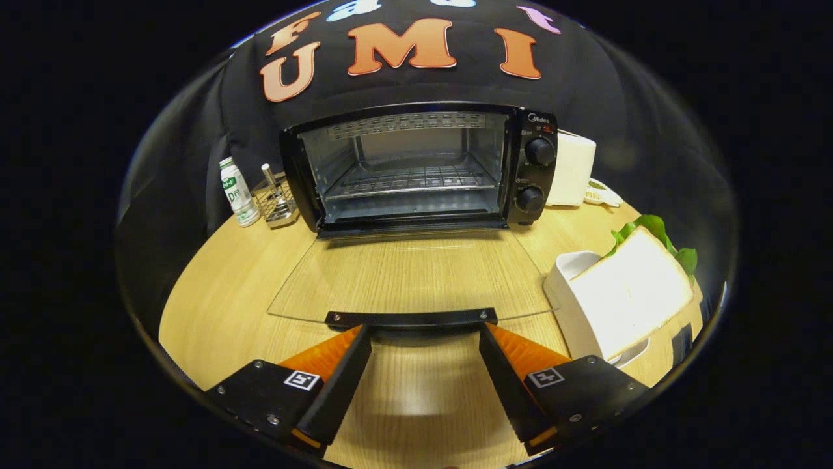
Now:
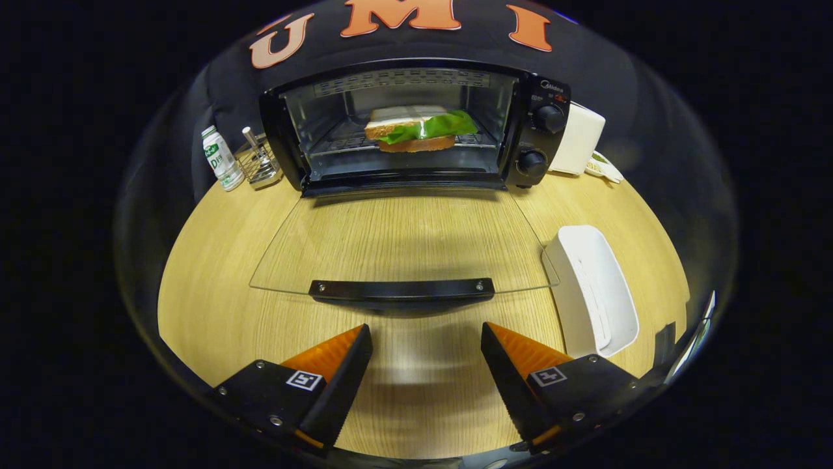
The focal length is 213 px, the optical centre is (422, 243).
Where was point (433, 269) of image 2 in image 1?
[440, 304]
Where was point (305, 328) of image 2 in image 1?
hidden
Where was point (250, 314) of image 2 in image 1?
[261, 340]
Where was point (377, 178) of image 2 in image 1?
[388, 221]
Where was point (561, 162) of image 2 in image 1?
[559, 195]
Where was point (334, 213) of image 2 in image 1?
[347, 255]
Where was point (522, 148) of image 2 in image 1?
[519, 185]
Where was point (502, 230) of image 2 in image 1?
[505, 266]
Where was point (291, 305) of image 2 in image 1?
[302, 333]
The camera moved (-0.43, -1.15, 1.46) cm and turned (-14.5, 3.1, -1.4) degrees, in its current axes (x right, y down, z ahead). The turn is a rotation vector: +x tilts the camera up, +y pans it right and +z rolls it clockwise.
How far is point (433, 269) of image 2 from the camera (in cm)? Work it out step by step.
In image 1: (440, 304)
Lens distortion: too large to triangulate
Depth ≈ 19.8 cm
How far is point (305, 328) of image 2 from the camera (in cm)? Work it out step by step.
In image 1: hidden, so can't triangulate
Depth ≈ 15.5 cm
